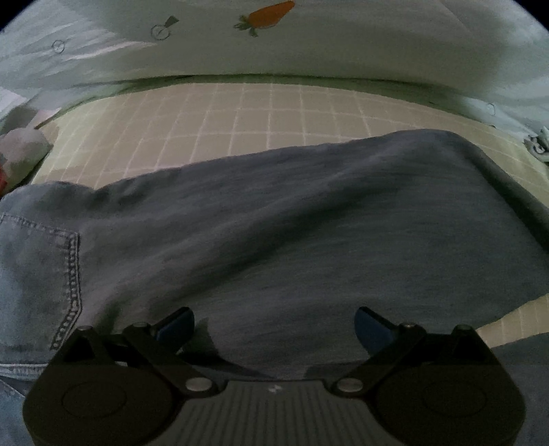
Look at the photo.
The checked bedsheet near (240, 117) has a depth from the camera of 26.8 cm.
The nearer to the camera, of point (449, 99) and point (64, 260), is point (64, 260).
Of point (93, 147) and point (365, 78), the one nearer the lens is point (93, 147).
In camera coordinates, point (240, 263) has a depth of 16.2 cm.
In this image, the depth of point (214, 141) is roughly 24.9 cm.
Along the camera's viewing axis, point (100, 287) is 15.3 cm out.
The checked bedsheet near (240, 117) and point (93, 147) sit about 19.7 cm from each other.
